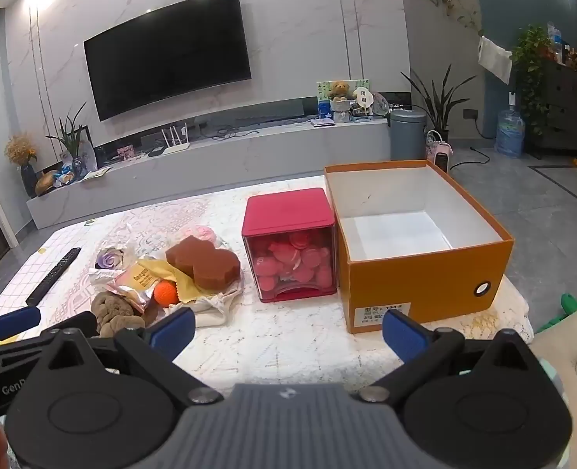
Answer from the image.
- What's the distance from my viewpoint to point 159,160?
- about 1.80 m
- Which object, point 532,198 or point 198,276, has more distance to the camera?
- point 532,198
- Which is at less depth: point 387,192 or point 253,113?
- point 387,192
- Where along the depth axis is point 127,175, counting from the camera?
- about 1.83 m
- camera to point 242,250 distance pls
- about 0.53 m
